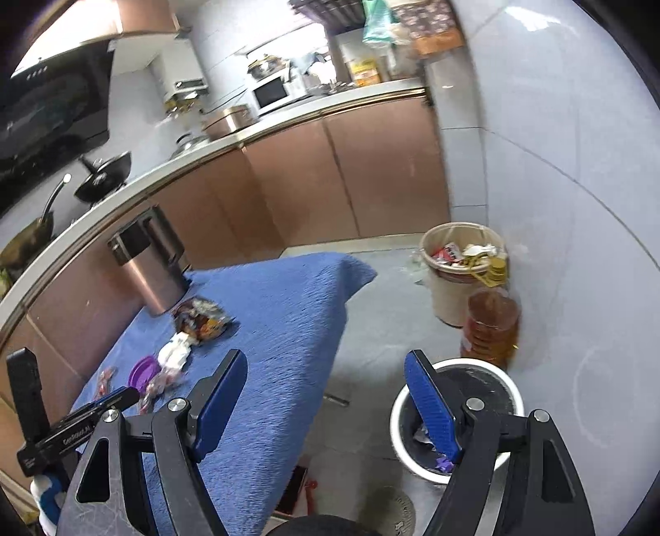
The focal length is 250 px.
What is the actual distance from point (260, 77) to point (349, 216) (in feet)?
3.924

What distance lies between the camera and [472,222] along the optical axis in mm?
858

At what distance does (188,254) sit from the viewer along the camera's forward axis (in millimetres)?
863

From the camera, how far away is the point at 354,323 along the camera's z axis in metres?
0.983

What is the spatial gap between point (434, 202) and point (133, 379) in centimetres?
122.3

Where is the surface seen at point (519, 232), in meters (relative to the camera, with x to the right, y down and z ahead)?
(0.483, -0.136, 0.487)

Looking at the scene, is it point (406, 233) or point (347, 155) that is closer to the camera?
point (347, 155)

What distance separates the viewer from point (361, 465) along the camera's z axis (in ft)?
1.816

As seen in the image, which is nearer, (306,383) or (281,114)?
(306,383)

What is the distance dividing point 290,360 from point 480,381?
0.382m

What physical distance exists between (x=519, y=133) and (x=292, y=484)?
3.362 feet

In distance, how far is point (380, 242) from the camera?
49.61 inches

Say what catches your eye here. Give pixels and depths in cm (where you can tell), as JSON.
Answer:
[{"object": "white bin", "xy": [501, 374], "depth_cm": 37.9}, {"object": "table", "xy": [289, 313], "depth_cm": 39.6}, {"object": "oil bottle", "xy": [491, 321], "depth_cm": 53.6}, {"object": "beige wastebasket", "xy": [453, 264]}]

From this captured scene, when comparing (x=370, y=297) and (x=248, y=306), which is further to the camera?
(x=370, y=297)

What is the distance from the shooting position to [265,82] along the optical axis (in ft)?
4.085

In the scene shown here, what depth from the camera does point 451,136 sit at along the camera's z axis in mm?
673

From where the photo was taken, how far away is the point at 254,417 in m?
0.261

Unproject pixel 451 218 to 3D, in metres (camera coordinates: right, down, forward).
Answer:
(0.538, -0.292, 0.963)
